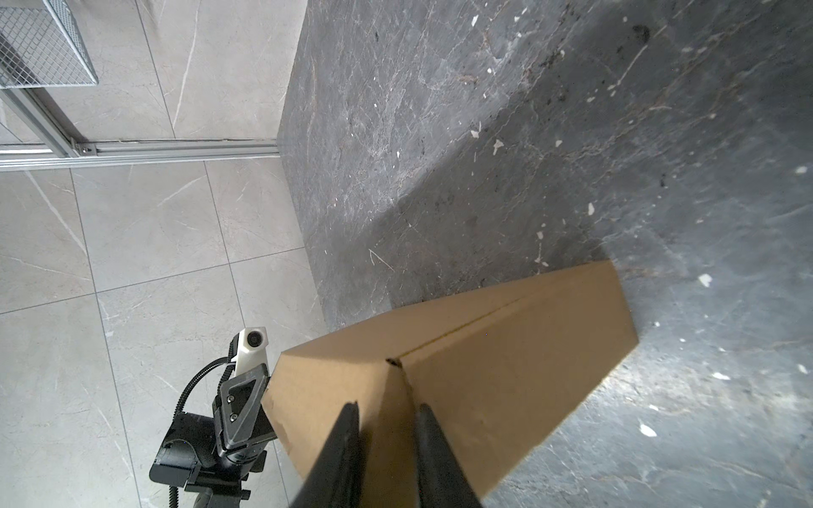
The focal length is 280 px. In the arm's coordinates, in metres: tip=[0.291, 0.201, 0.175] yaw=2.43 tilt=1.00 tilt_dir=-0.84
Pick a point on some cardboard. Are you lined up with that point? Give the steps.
Cardboard: at (504, 353)
Going straight down, the gripper lands at: (386, 417)
Error right in the image: about 0.005 m
Error up in the image: about 0.004 m
Image right, in the arm's axes = (cos(yaw), sin(yaw)) = (cos(2.43), sin(2.43)) = (-0.757, 0.653)
Image up, in the arm's axes = (-sin(yaw), cos(yaw)) = (-0.653, -0.757)
Move = error right * image right + error up * image up = 0.005 * (-0.757, 0.653) + 0.004 * (-0.653, -0.757) = (-0.006, 0.000) m
New position = tip + move = (0.291, 0.201) + (-0.006, 0.000) = (0.285, 0.201) m
Distance to move = sqrt((-0.006)^2 + 0.000^2) = 0.006 m
Lined up (within 0.02 m)? 0.006 < 0.02, so yes
